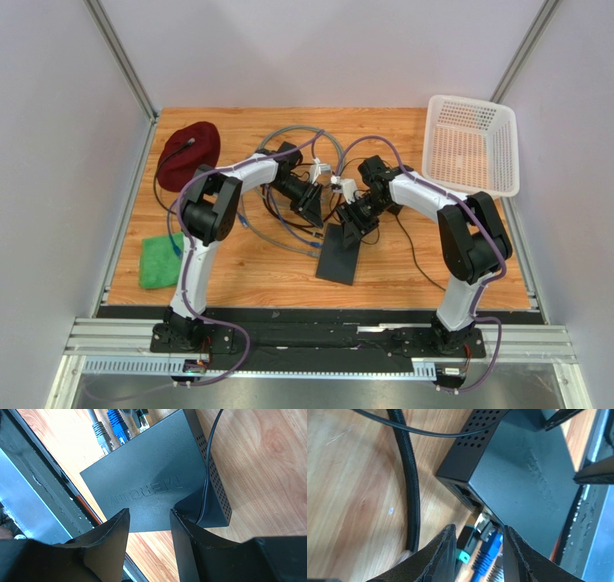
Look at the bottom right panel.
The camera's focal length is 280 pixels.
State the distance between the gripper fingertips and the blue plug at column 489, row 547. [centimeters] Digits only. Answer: 4.6
